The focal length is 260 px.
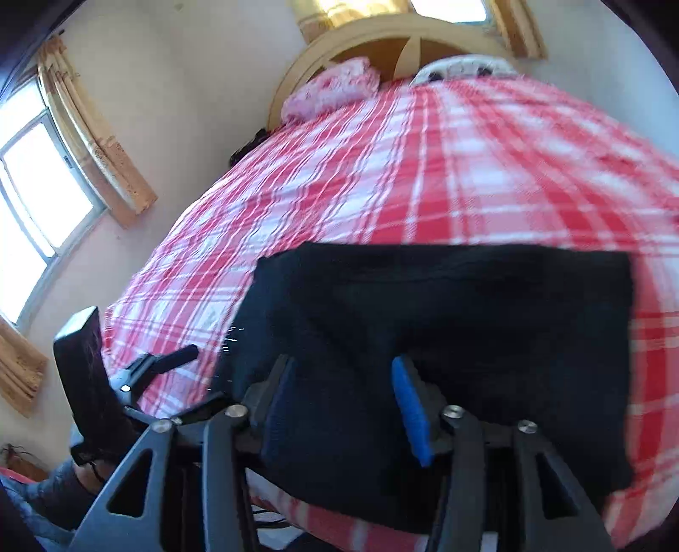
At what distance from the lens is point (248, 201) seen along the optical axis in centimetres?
53.2

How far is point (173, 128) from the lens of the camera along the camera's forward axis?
4.600 feet

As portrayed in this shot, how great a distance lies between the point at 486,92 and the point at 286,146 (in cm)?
78.1

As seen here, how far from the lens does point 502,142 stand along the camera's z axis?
1.049 feet

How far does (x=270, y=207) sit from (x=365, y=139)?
292 mm

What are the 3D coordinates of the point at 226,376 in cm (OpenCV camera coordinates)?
(-9.4, 6.8, 18.7)

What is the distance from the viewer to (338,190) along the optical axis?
387 mm

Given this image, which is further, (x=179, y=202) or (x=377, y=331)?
(x=179, y=202)

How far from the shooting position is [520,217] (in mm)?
167

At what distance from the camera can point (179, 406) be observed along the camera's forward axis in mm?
225

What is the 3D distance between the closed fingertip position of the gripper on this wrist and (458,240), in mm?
123

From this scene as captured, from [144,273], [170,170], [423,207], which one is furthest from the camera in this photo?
[170,170]

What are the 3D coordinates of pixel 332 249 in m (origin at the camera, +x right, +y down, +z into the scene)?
(-0.007, -0.028, 0.174)

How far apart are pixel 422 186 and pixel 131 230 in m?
1.737

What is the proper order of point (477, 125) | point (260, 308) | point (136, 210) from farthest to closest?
point (136, 210)
point (477, 125)
point (260, 308)

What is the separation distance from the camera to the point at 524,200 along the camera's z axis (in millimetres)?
179

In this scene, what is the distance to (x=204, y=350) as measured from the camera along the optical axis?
264 millimetres

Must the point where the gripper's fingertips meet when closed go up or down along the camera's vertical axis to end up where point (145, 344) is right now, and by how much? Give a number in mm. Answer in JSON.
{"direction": "down", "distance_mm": 52}

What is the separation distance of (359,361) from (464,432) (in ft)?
0.247

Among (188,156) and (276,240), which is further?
(188,156)

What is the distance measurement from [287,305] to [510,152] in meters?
0.371

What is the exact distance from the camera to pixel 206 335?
279 mm

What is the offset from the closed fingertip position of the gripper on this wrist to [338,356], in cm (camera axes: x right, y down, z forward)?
(-0.4, -0.1, 0.9)

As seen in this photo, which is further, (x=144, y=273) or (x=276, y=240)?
(x=144, y=273)

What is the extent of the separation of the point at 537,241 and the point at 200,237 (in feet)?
1.993

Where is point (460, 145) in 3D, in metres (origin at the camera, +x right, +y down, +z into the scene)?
(0.194, -0.242, 0.352)

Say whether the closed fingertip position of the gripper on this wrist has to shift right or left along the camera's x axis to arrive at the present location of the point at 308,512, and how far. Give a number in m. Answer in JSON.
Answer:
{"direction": "left", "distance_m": 0.024}
